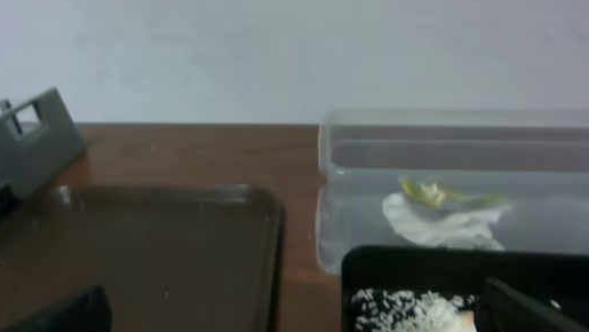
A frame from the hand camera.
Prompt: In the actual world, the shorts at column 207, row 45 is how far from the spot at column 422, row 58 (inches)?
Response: Not found.

